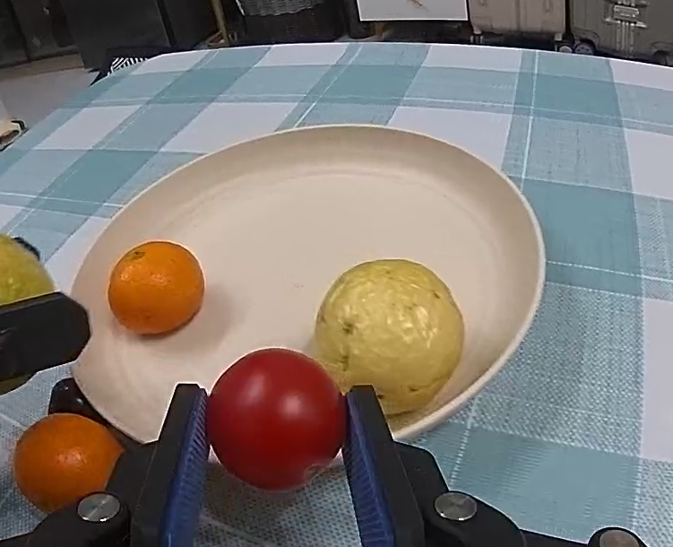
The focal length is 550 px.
From the lens, the surface at (662, 188) is about 27 centimeters away.
From the lens, the surface at (199, 128) is about 40 centimeters away.
Measured from the camera, the red tomato at (276, 420) is 11 centimeters away.
